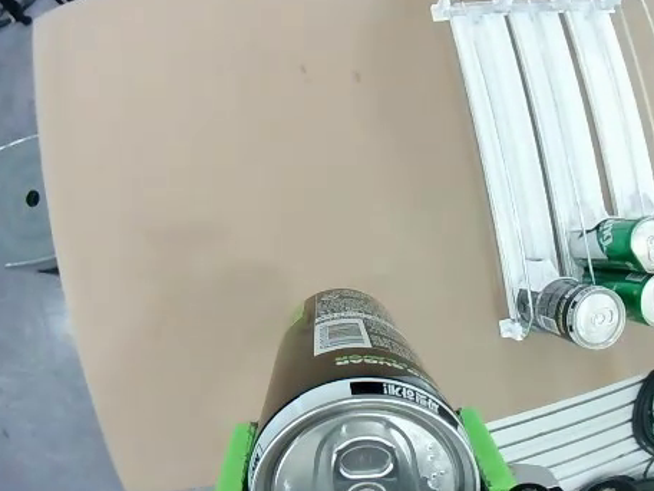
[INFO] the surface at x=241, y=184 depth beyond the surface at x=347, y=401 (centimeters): 43.1
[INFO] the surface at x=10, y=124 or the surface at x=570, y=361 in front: surface at x=570, y=361
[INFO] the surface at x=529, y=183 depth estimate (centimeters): 53.7
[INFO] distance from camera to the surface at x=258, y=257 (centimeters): 54.1
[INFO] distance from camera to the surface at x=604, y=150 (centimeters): 53.8
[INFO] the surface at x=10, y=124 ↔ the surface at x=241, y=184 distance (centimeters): 131.1
